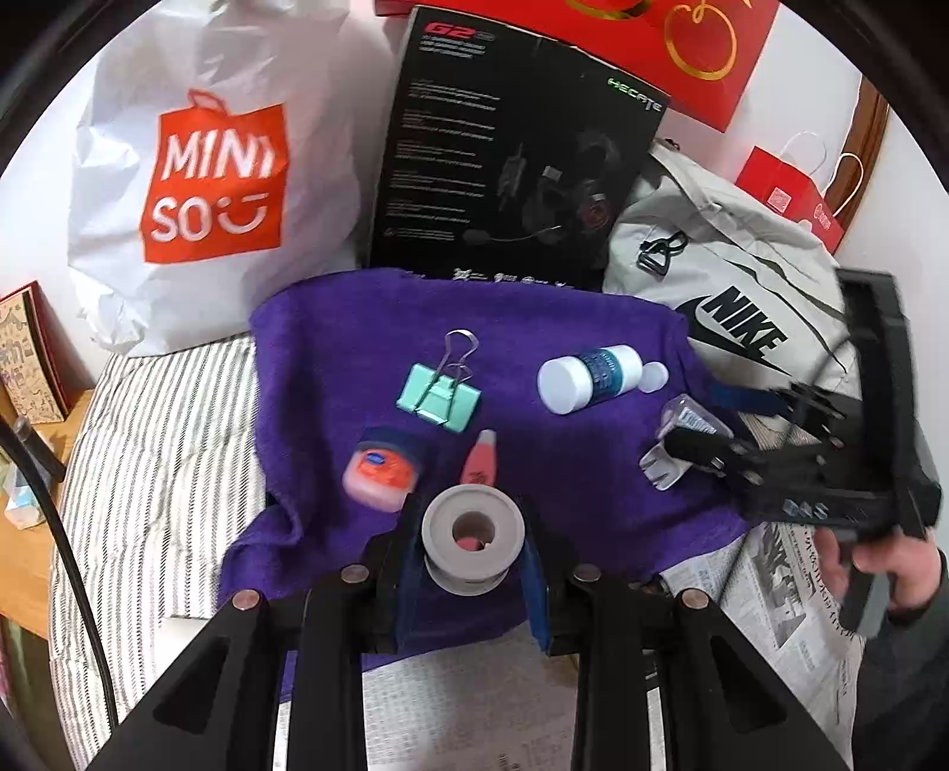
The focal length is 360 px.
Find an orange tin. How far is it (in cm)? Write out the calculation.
Position in the image: (383, 472)
Edges: (353, 454), (416, 481)
Size in the image = √((416 - 353)² + (481 - 454)²) = 69 px
True size ≈ 3.3 cm
Distance from the camera = focal length · true size / size in the image = 360 · 3.3 / 69 = 17.2 cm
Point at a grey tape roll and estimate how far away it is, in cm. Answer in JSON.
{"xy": [473, 537], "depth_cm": 10.8}
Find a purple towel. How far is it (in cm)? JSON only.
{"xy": [534, 333], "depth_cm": 28.0}
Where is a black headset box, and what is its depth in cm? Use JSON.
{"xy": [510, 155], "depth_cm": 21.6}
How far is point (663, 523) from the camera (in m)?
0.200
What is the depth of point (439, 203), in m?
0.240
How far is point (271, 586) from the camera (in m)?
0.107
